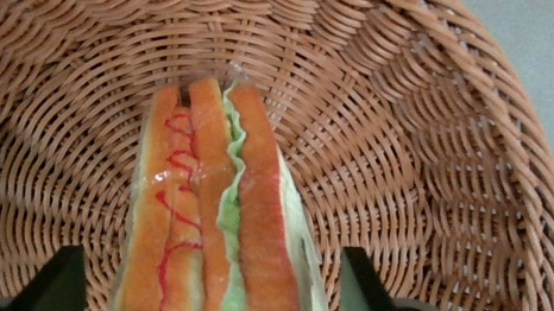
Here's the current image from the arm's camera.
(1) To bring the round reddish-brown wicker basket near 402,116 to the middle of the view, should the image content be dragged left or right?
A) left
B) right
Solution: A)
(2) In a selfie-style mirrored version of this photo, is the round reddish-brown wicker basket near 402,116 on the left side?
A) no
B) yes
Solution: B)
